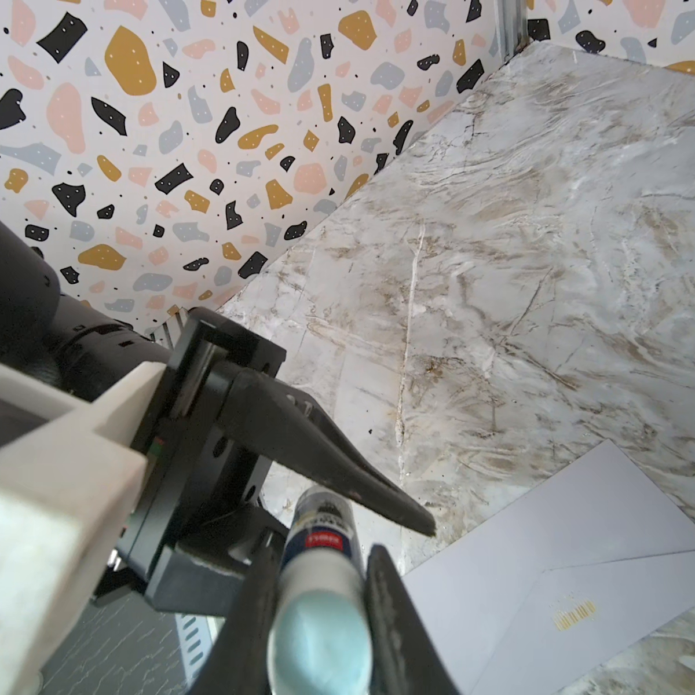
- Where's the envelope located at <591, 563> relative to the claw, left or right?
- right
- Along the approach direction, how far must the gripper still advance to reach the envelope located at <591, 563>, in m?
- 0.138 m
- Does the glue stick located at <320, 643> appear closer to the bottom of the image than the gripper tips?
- yes
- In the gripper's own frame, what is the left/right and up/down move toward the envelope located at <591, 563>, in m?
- right by 0.215 m / down by 0.195 m
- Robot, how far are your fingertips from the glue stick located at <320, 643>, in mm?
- 20 mm
